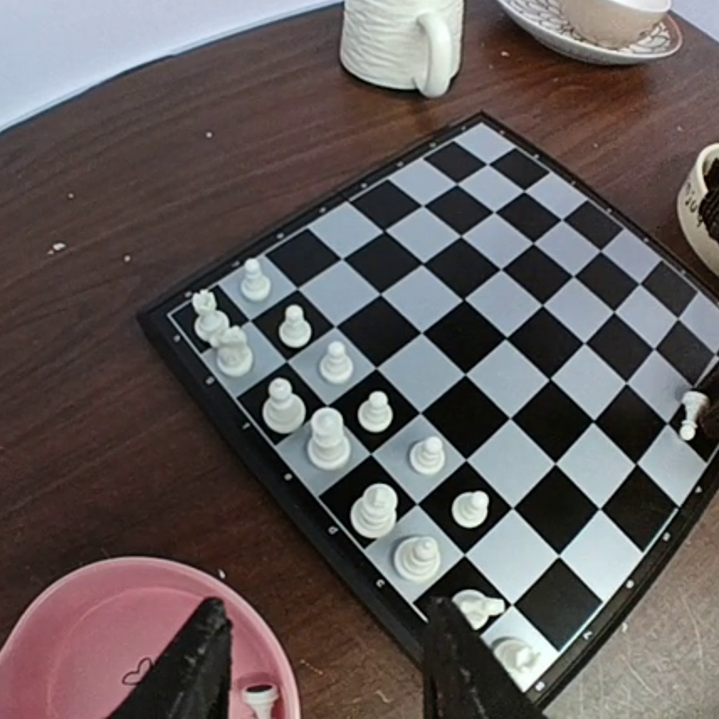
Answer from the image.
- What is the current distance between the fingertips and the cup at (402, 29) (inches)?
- roughly 15.6 in
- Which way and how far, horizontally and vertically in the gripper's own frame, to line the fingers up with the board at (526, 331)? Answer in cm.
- 10.5 cm to the right / 3.1 cm down
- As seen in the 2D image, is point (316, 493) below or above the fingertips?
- above
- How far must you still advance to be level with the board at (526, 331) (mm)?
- roughly 200 mm
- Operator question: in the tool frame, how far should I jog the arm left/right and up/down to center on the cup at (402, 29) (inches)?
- 2.1 in to the right / 5.4 in up
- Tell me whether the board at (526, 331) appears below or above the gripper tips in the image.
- above
